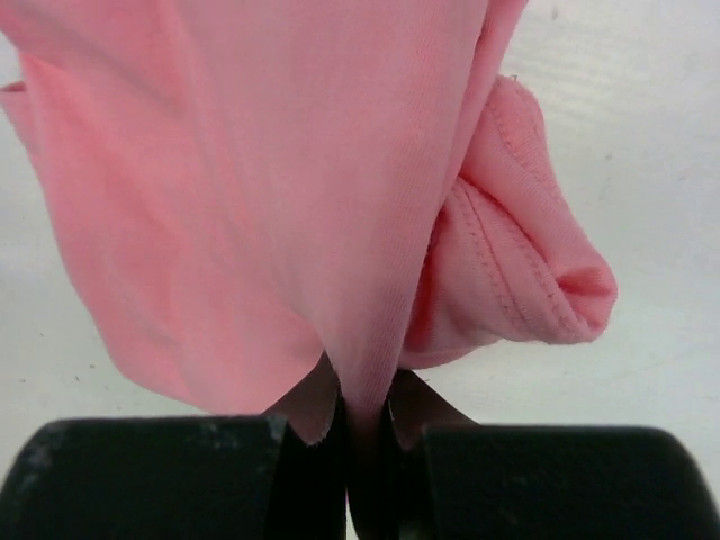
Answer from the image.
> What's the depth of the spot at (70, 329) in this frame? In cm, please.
25.1
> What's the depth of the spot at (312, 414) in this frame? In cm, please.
8.1
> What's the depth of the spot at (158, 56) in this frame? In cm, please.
16.4
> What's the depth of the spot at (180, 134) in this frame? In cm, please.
17.5
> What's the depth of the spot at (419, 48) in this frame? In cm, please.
8.6
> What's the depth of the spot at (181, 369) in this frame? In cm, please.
21.9
